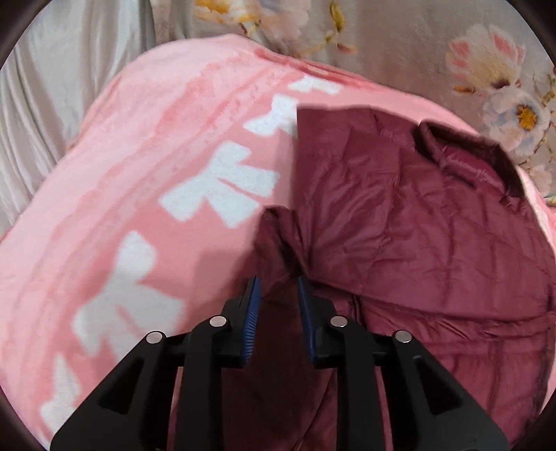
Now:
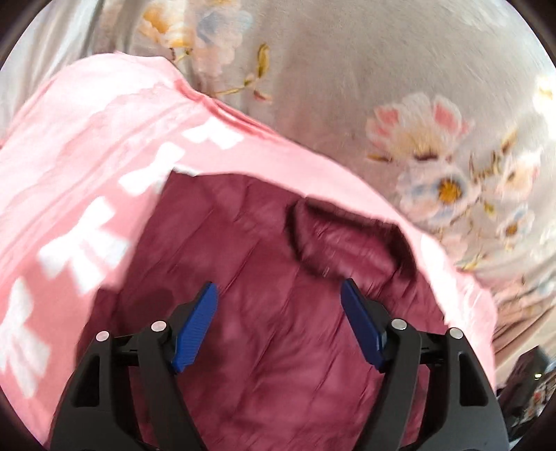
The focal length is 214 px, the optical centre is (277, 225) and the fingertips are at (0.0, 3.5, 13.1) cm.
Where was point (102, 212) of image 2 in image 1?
[235, 152]
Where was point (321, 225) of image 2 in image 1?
[442, 146]
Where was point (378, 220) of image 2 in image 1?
[483, 138]
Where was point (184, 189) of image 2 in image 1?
[320, 118]
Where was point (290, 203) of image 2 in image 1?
[413, 127]
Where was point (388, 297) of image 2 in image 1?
[508, 209]
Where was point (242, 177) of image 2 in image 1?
[365, 108]
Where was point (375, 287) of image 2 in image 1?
[495, 200]
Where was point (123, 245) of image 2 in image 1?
[271, 173]
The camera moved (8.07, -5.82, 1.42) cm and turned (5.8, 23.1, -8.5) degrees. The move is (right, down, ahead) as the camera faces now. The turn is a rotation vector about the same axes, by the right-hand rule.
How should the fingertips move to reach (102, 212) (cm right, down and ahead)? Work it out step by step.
Match in image 1: (235, 152)
Lens distortion: large, but it has little effect on this depth
Without the rotation = (235, 152) rotated by (-5.8, -23.1, 8.5) degrees = (148, 152)
Parallax in y = 152 - 212 = -60 px
Pixels from centre = 152 - 225 = -73 px
Depth = (focal length * move down - pixels from centre * move ahead) / parallax = (214 * (-5.82) - (-73) * 1.42) / (-60) = (-1245.48 - (-103.66)) / (-60) = -1141.82 / (-60) = 19.0 cm
Right of the camera ~ -20.8 cm
Down from the camera ~ -1.5 cm
From the fingertips = (right, down, depth) - fingertips = (-20.8, -1.5, 19.0) - (0.0, 3.5, 13.1) = (-20.8, -5.0, 5.9) cm
Would closing now pinch that exact spot? no
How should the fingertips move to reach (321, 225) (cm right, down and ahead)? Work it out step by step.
Match in image 1: (442, 146)
Lens distortion: too large to triangulate
Depth ~ 30.1 cm
Right of the camera = (x - centre x) * depth / focal length = (321 - 277) * 30.1 / 214 = 6.2 cm
Down from the camera = (y - centre y) * depth / focal length = (225 - 225) * 30.1 / 214 = 0.0 cm
From the fingertips = (right, down, depth) - fingertips = (6.2, 0.0, 30.1) - (0.0, 3.5, 13.1) = (6.2, -3.5, 17.0) cm
Would closing now pinch that exact spot? no
